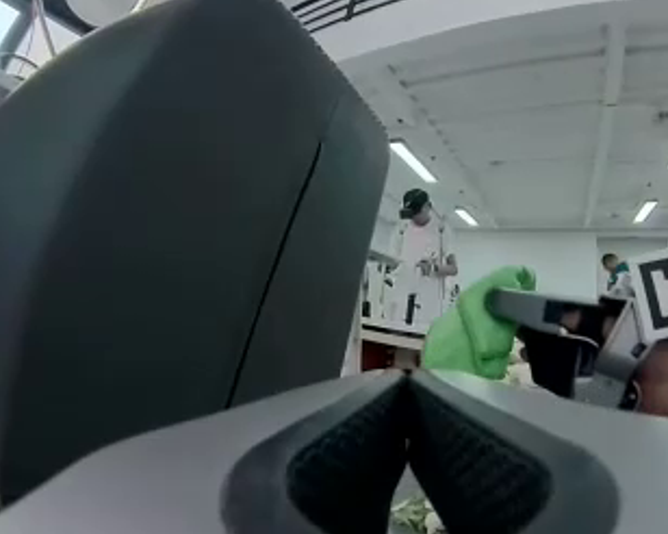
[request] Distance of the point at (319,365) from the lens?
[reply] 39.5 centimeters.
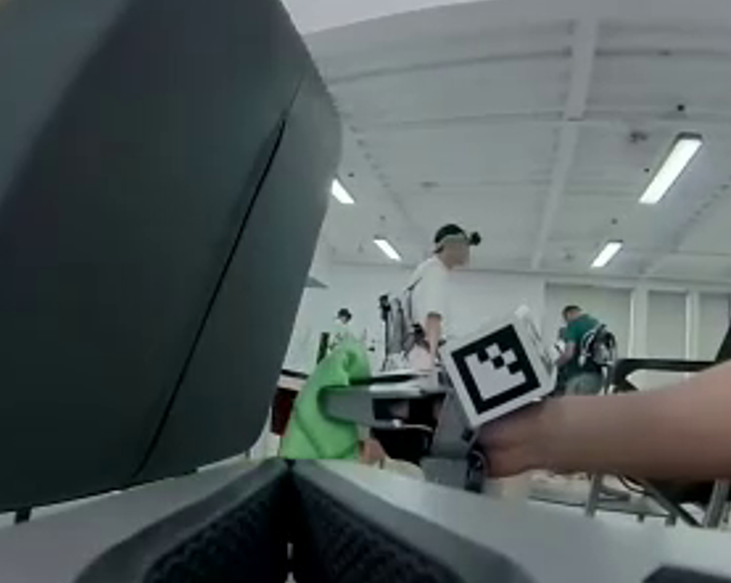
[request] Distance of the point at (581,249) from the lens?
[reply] 584.0 centimeters.
